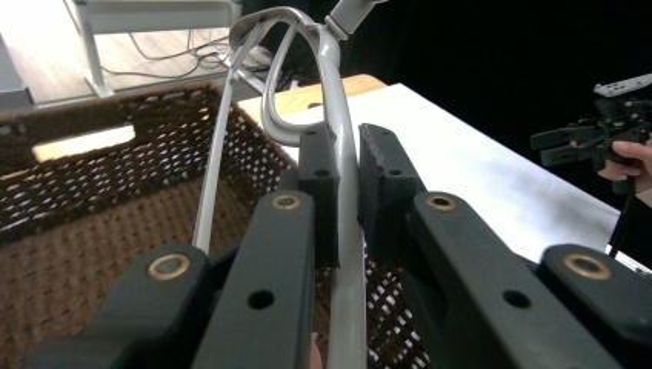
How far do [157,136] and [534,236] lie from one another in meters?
0.526

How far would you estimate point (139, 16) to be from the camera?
1.558 m

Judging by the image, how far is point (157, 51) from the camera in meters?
2.116

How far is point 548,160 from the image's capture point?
48.8 cm

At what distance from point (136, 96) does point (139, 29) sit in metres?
1.609

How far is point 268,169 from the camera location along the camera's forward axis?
0.336 metres

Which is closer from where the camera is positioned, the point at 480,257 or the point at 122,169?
the point at 480,257

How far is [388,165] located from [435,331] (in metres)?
0.042

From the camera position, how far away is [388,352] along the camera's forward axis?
279 millimetres

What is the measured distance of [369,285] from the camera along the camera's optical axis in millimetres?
268

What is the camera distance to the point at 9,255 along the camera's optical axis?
0.293 meters

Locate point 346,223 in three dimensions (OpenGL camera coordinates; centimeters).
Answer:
(0.6, -1.1, -9.8)

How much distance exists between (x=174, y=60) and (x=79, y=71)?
512mm

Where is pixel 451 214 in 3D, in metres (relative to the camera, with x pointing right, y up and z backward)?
(0.029, -0.007, -0.076)

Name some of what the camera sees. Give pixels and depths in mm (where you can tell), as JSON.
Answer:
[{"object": "basket", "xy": [93, 200], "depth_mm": 349}, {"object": "rack", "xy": [339, 154]}]

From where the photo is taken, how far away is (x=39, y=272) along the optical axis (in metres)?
0.288

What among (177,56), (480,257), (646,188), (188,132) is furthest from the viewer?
(177,56)

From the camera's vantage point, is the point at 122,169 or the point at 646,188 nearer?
the point at 122,169
